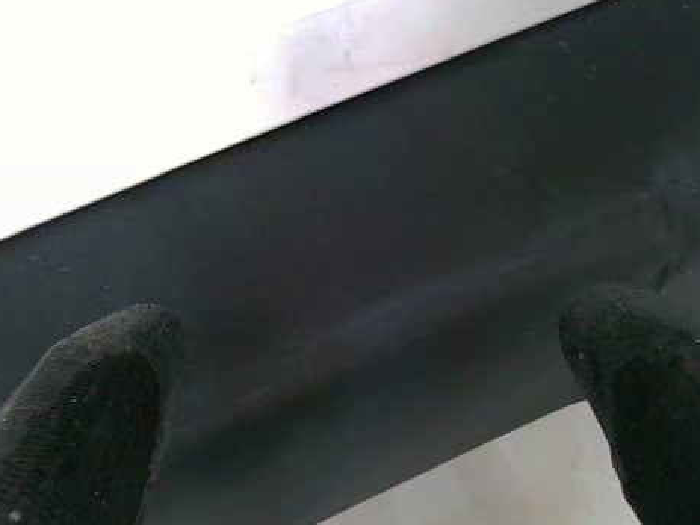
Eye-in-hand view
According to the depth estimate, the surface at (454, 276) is 0.172 m from the camera.
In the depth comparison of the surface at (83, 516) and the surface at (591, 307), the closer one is the surface at (83, 516).
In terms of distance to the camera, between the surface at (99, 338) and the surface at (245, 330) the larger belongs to the surface at (245, 330).
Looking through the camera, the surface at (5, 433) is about 0.064 m away.
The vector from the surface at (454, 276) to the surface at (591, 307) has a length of 0.079 m.
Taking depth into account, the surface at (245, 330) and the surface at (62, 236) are 0.058 m apart.
